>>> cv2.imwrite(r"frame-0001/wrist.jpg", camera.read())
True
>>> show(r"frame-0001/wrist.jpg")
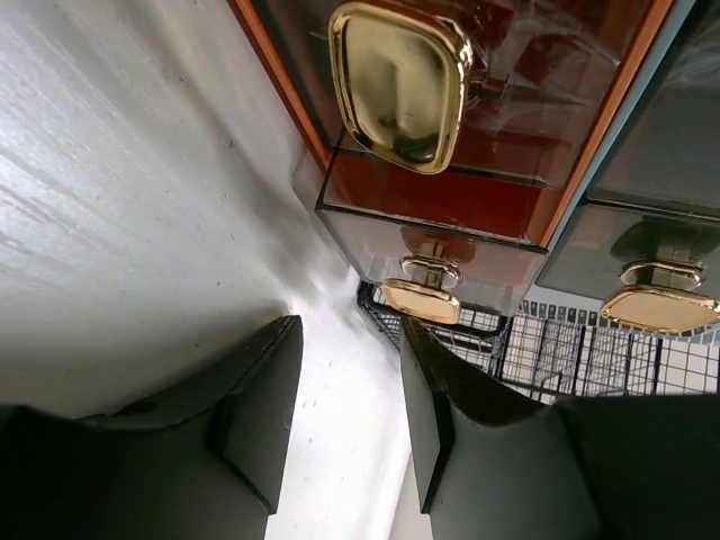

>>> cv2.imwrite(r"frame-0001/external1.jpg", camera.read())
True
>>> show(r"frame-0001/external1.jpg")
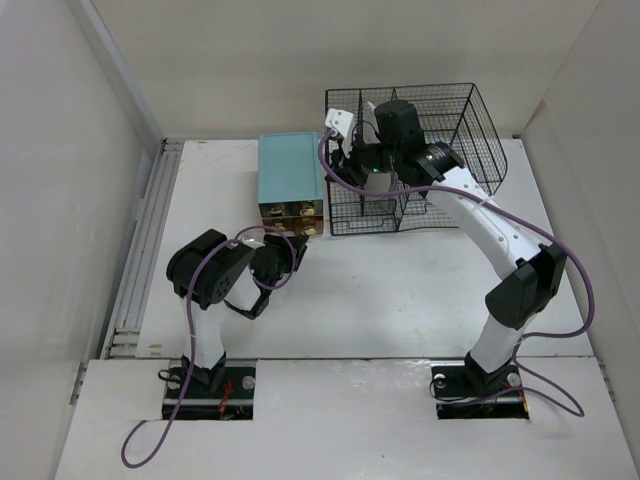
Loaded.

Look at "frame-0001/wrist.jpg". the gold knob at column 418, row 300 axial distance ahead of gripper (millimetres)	8
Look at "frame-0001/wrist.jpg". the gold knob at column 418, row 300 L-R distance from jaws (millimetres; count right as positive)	+25
